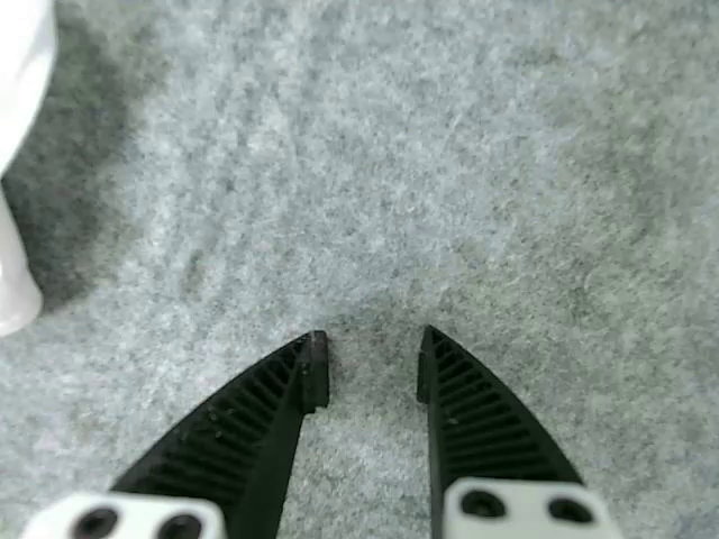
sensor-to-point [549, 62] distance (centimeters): 11.1
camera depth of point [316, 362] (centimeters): 11.4
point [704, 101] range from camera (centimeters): 11.2
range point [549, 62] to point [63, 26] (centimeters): 10.5
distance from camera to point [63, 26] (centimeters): 11.0
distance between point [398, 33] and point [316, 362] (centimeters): 7.4
